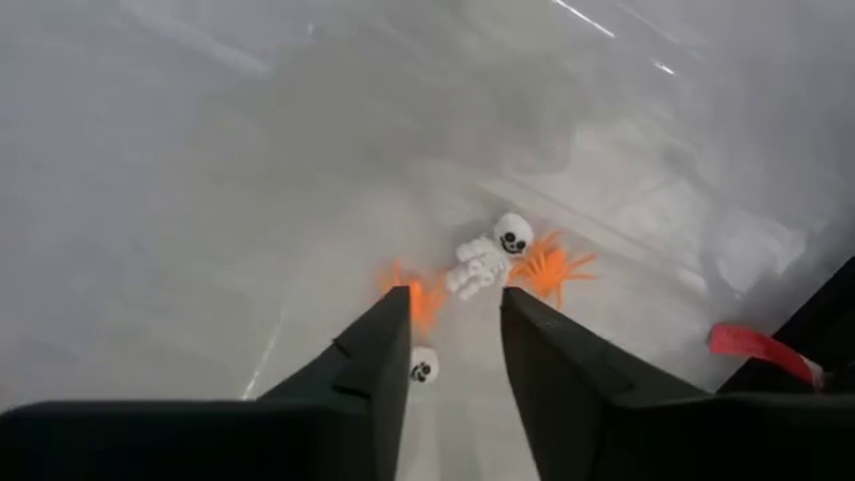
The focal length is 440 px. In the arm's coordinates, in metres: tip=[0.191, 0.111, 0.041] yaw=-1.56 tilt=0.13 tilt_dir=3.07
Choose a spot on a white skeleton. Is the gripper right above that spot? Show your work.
White skeleton: pixel (488, 254)
Going straight down, the gripper lands at: (457, 227)
Gap right in the image ≈ 0.011 m
Gap up in the image ≈ -0.010 m
Image right, in the arm's axes = (cos(yaw), sin(yaw)) = (cos(-1.56), sin(-1.56)) = (0.011, -1.000)
Image up, in the arm's axes = (-sin(yaw), cos(yaw)) = (1.000, 0.011)
Move = gap right * image right + gap up * image up = 0.011 * (0.011, -1.000) + (-0.010) * (1.000, 0.011) = (-0.010, -0.011) m
Target = tip + move = (0.191, 0.111) + (-0.010, -0.011) = (0.181, 0.100) m
Length of the move = sqrt((-0.010)^2 + (-0.011)^2) = 0.015 m
Lined up (within 0.02 m)? 0.015 < 0.02, so yes
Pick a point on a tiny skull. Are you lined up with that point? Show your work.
Tiny skull: pixel (424, 364)
Going straight down, the gripper lands at: (457, 227)
Gap right in the image ≈ -0.012 m
Gap up in the image ≈ -0.055 m
Image right, in the arm's axes = (cos(yaw), sin(yaw)) = (cos(-1.56), sin(-1.56)) = (0.011, -1.000)
Image up, in the arm's axes = (-sin(yaw), cos(yaw)) = (1.000, 0.011)
Move = gap right * image right + gap up * image up = -0.012 * (0.011, -1.000) + (-0.055) * (1.000, 0.011) = (-0.055, 0.011) m
Target = tip + move = (0.191, 0.111) + (-0.055, 0.011) = (0.136, 0.122) m
Length of the move = sqrt((-0.055)^2 + 0.011^2) = 0.056 m
Lined up (within 0.02 m)? 0.056 >= 0.02, so no
